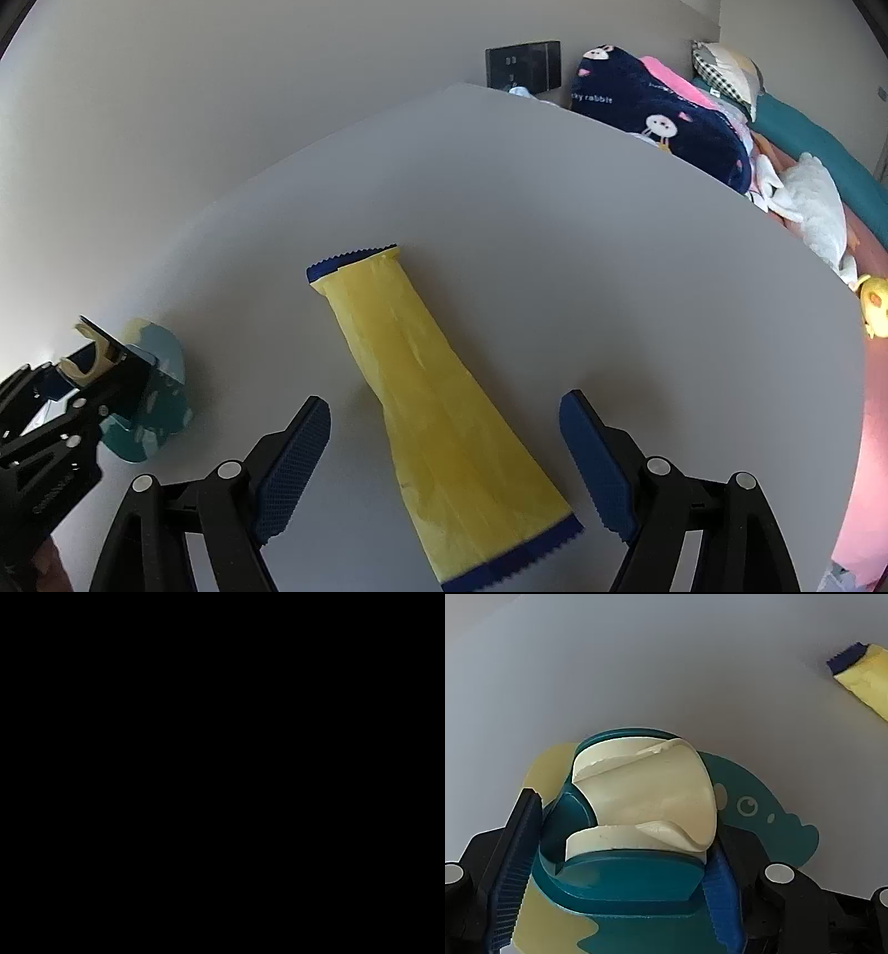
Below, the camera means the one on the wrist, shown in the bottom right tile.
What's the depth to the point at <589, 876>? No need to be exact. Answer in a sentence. I'd estimate 4 in.
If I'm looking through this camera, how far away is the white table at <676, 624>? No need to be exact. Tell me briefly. Somewhere near 8 in.
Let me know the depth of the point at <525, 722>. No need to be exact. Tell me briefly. Approximately 6 in.
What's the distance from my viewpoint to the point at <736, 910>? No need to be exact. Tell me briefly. Approximately 3 in.
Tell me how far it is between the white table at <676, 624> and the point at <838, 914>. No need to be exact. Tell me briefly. Straight line: 7 in.
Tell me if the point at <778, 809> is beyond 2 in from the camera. yep
